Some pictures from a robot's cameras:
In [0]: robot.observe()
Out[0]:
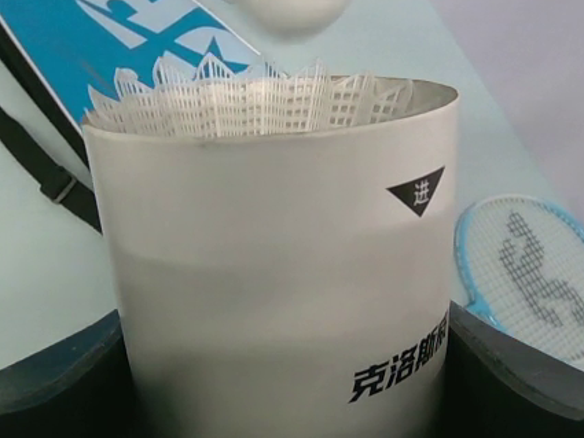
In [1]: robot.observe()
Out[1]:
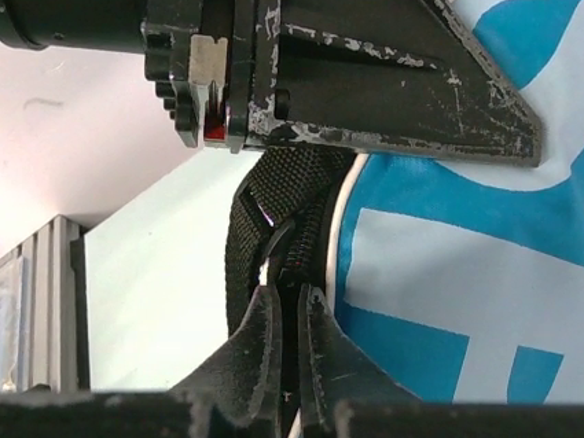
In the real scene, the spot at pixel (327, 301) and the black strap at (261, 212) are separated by 2.9 centimeters, point to point.
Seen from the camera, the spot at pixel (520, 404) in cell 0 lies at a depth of 7.4 centimeters.
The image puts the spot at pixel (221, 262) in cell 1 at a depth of 46.8 centimeters.
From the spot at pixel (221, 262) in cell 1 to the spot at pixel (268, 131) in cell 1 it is 35.5 centimeters.
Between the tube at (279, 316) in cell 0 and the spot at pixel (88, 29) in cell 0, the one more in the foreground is the tube at (279, 316) in cell 0.
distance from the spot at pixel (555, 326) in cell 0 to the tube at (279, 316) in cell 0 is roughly 55.4 centimeters
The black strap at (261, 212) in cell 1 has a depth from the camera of 14.1 centimeters.
